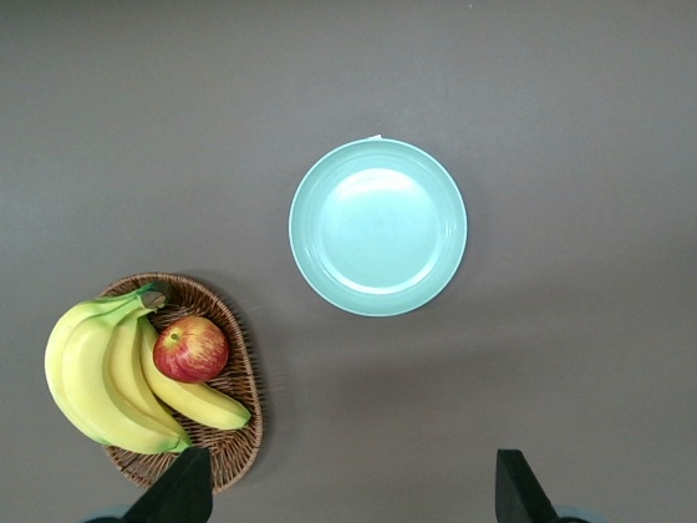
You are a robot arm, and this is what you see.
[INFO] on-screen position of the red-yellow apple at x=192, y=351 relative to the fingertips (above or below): above
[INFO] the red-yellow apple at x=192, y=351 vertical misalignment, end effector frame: 5.0 centimetres down
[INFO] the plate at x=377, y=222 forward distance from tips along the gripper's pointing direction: 39.6 centimetres
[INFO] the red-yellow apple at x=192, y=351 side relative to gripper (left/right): left
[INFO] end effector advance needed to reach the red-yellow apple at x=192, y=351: 35.3 centimetres
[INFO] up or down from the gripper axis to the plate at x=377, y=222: up
